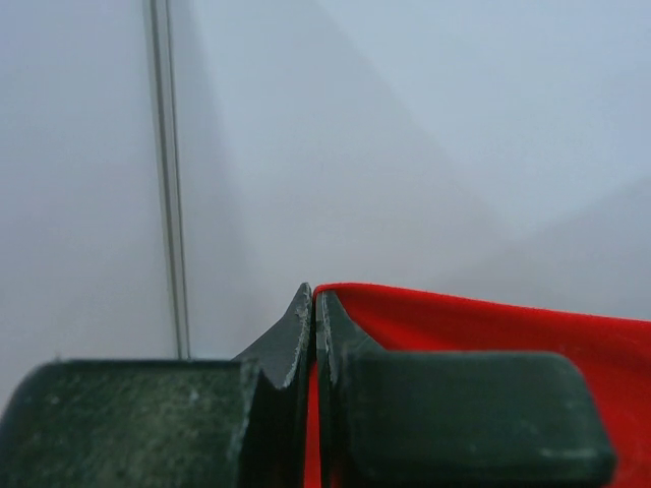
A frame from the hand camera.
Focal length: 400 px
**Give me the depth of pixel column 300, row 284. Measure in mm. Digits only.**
810

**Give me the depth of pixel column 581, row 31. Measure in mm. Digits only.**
573

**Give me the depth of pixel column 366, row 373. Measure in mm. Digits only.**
36

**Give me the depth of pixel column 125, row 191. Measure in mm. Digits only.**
597

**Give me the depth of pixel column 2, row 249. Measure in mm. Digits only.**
390

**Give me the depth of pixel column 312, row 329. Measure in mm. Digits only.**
105

